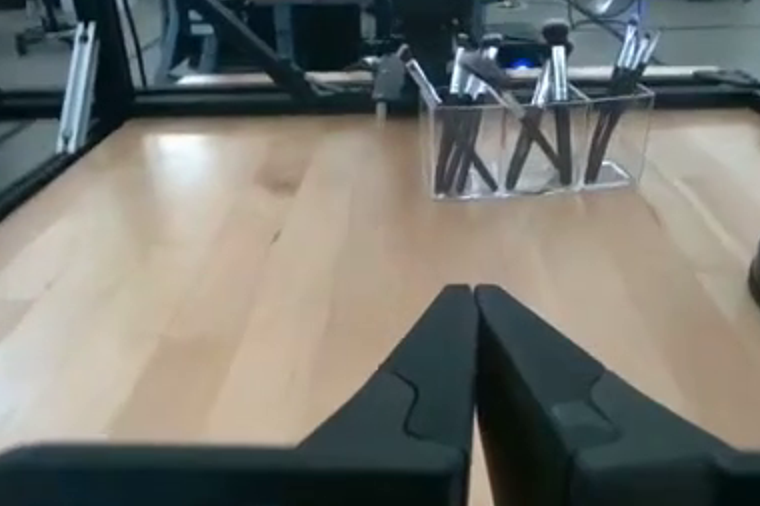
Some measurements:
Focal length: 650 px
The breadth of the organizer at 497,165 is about 0.070 m.
